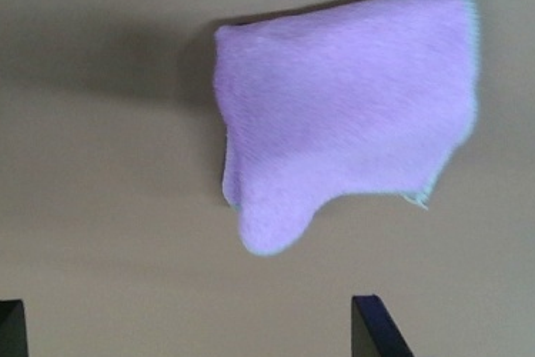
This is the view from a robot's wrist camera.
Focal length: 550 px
The estimated width of the lavender cloth near x=348, y=97 is 11.3 centimetres.
In this image, the depth of the lavender cloth near x=348, y=97 is roughly 24.4 centimetres.
